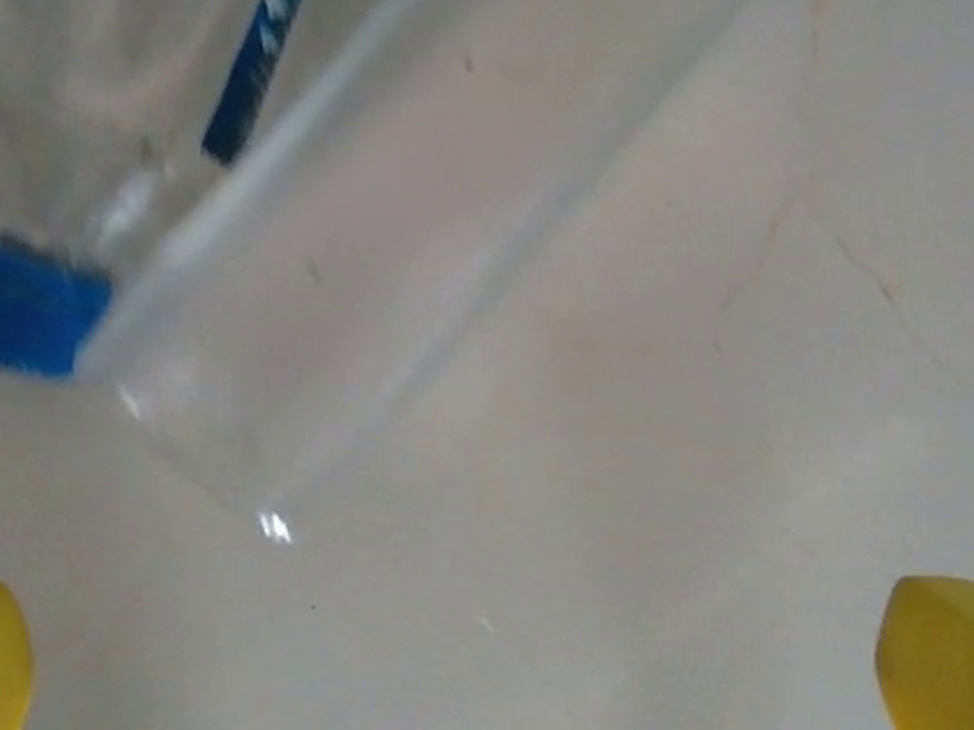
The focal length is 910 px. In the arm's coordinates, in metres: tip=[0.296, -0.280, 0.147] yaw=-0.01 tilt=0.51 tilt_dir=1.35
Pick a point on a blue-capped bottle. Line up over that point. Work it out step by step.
Blue-capped bottle: pixel (148, 17)
Going straight down, the gripper lands at: (390, 463)
Offset right in the image: about -0.047 m
Offset up in the image: about 0.092 m
Image right, in the arm's axes = (cos(yaw), sin(yaw)) = (cos(-0.01), sin(-0.01)) = (1.000, -0.010)
Image up, in the arm's axes = (-sin(yaw), cos(yaw)) = (0.010, 1.000)
Move = offset right * image right + offset up * image up = -0.047 * (1.000, -0.010) + 0.092 * (0.010, 1.000) = (-0.046, 0.092) m
Target = tip + move = (0.296, -0.280) + (-0.046, 0.092) = (0.250, -0.188) m
Length of the move = sqrt((-0.046)^2 + 0.092^2) = 0.103 m
Lined up before the move (within 0.02 m)? 0.103 >= 0.02, so no
